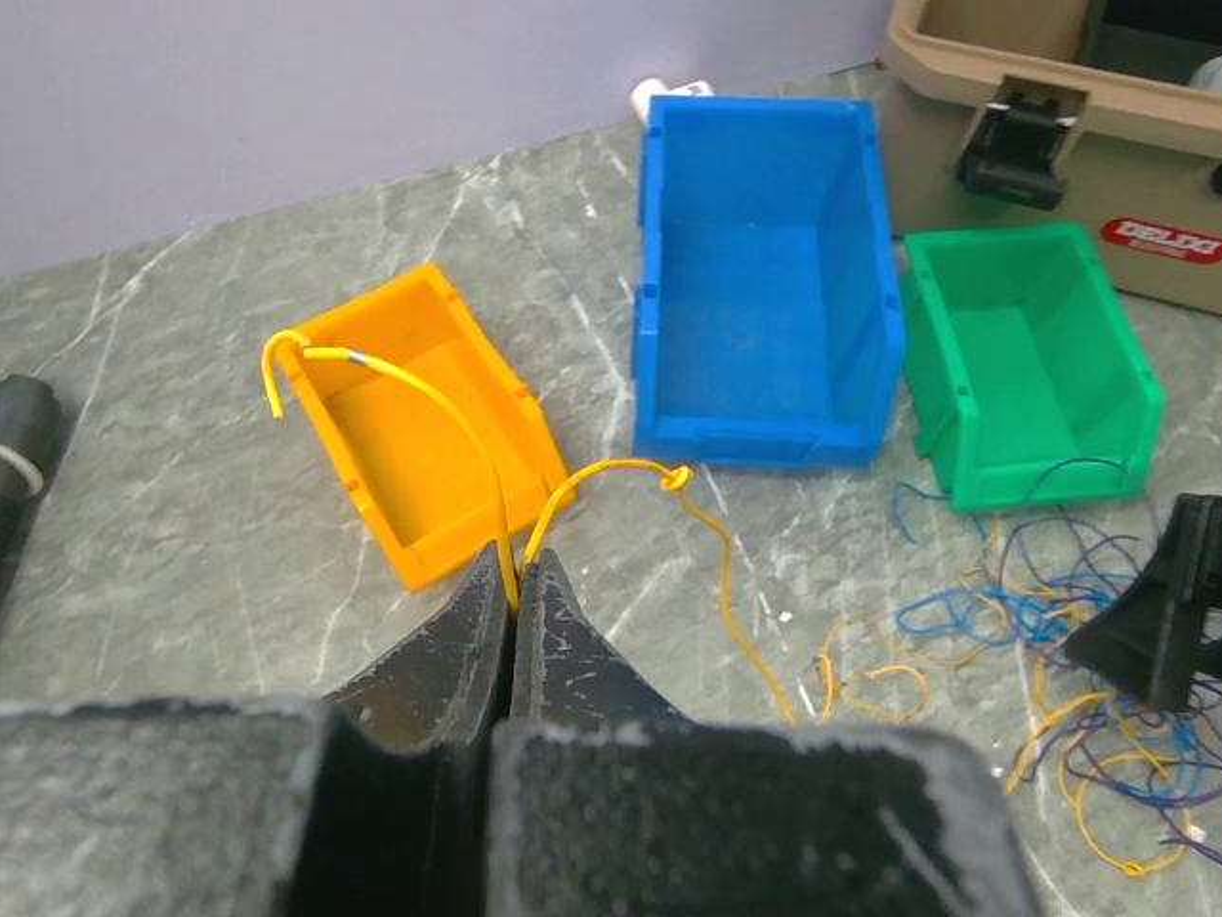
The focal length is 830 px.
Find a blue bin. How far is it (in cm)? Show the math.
Location: (768, 344)
Opposite edges: (765, 464), (775, 100)
Size in the image = sqrt((775 - 765)^2 + (464 - 100)^2) = 364 px
True size ≈ 25.1 cm
Depth = focal length * true size / size in the image = 830 * 25.1 / 364 = 57.2 cm
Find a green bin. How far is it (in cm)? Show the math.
Location: (1037, 400)
Opposite edges: (1020, 228), (1045, 504)
Size in the image = sqrt((1045 - 1020)^2 + (504 - 228)^2) = 277 px
True size ≈ 18.5 cm
Depth = focal length * true size / size in the image = 830 * 18.5 / 277 = 55.4 cm
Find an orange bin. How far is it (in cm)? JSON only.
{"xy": [409, 463], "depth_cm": 56.7}
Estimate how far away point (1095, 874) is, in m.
0.441
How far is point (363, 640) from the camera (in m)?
0.514
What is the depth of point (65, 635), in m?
0.522
